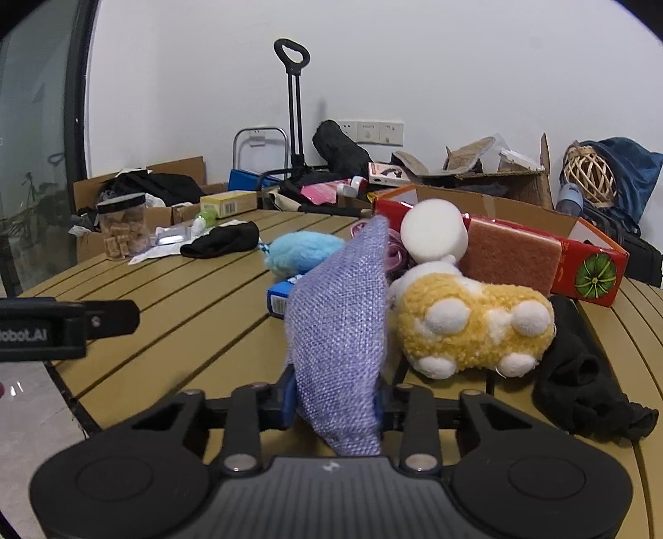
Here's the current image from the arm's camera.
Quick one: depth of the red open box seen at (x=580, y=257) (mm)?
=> Somewhere near 262 mm.
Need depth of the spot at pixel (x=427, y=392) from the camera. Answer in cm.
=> Roughly 9.2 cm from the viewpoint.
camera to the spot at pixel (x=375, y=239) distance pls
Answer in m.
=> The camera is 0.122 m from the spot at pixel (x=375, y=239).
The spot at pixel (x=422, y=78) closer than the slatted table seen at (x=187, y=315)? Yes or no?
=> No.
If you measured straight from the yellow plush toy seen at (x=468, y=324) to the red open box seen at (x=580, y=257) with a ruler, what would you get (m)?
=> Looks like 0.236 m.
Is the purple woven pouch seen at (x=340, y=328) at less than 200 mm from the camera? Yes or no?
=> Yes.
